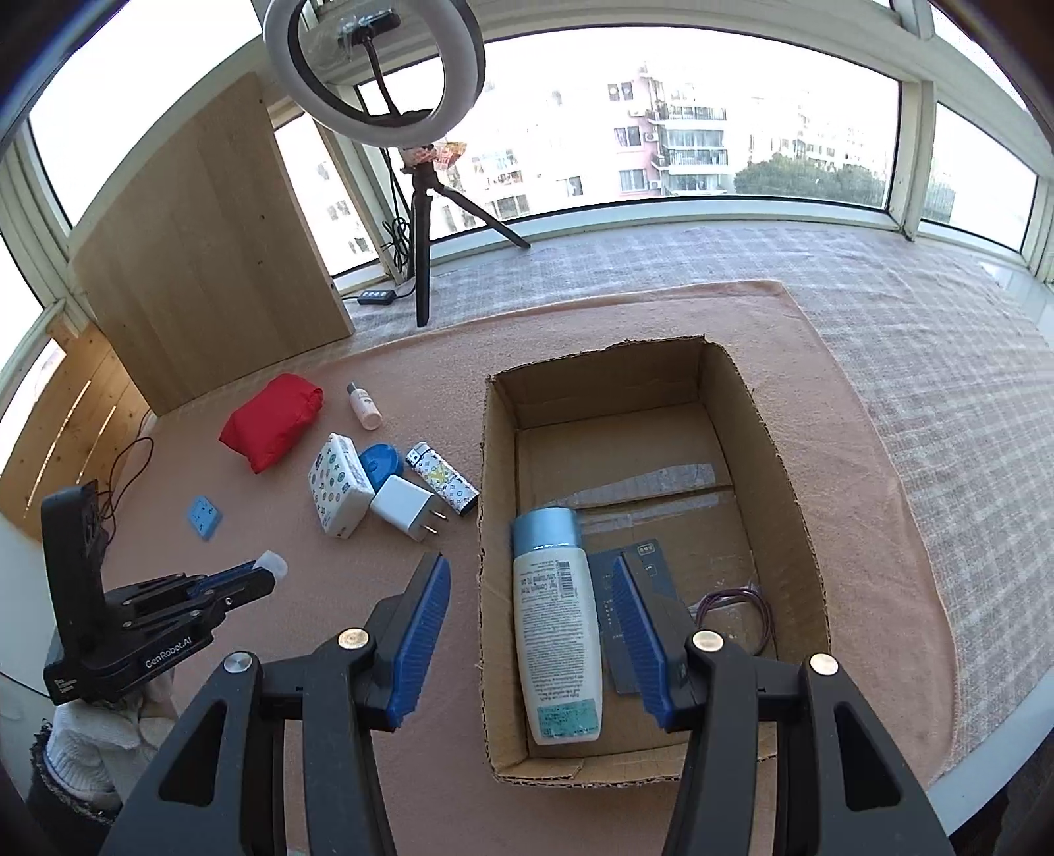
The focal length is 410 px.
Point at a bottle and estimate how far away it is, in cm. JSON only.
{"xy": [554, 604], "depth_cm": 21.3}
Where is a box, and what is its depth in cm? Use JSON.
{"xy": [338, 482], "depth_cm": 29.1}
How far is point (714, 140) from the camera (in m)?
0.41
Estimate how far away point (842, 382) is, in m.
0.28
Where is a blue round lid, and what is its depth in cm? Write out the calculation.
Location: (543, 527)
Edge pixels: (512, 535), (577, 525)
Size in pixels = √((577 - 512)² + (535 - 525)²) = 66 px
Real size ≈ 4.2 cm
Distance = focal length · real size / size in pixels = 410 · 4.2 / 66 = 26.1 cm
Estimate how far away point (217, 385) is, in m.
0.53
